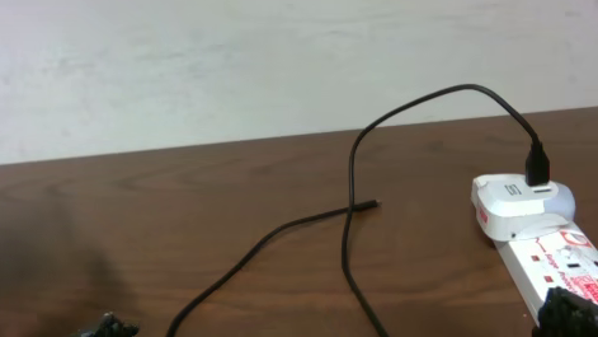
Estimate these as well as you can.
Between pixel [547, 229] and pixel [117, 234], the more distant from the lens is pixel [117, 234].
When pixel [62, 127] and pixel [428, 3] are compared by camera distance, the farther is pixel [62, 127].
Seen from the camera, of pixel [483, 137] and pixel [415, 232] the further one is pixel [483, 137].
